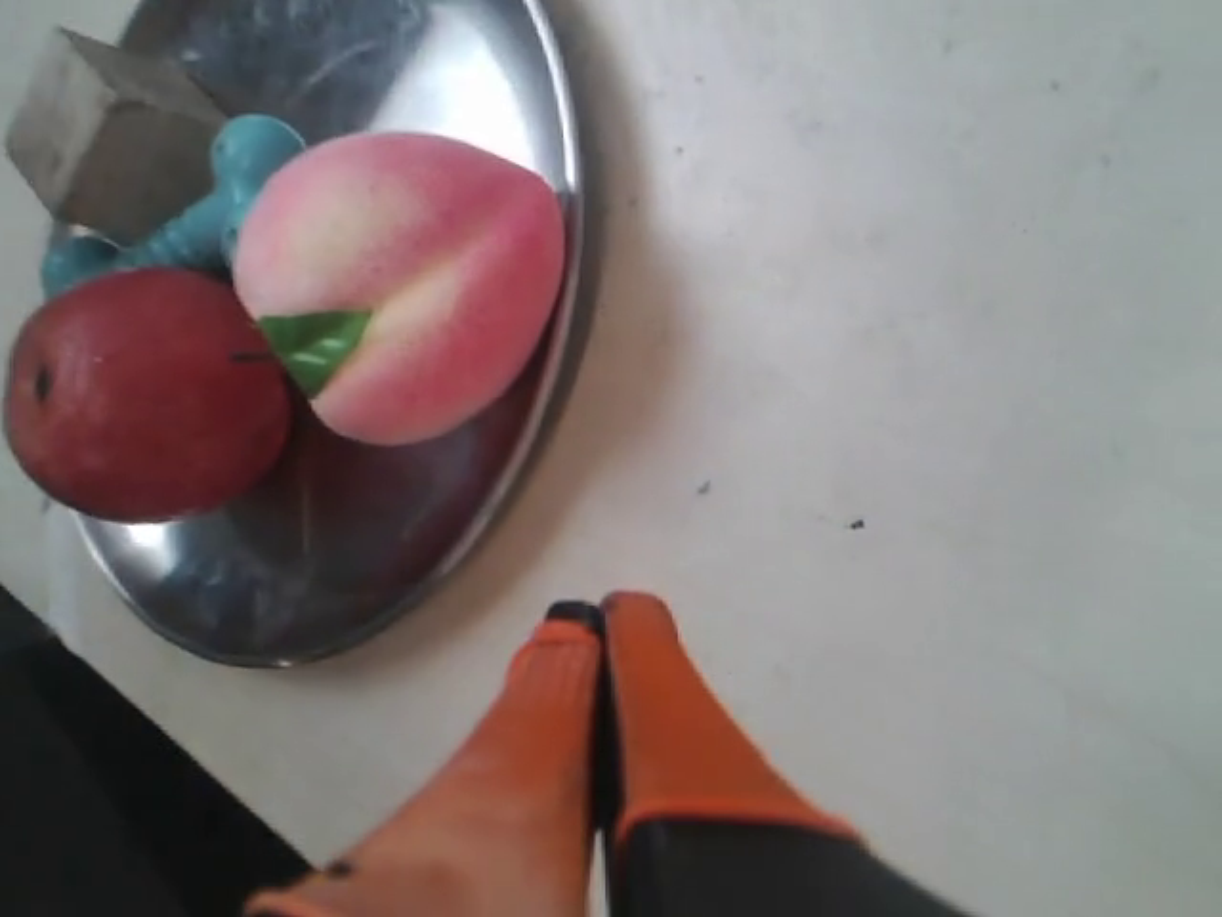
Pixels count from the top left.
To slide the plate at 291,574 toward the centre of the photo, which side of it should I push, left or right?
left
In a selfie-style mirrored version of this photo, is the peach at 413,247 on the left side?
no
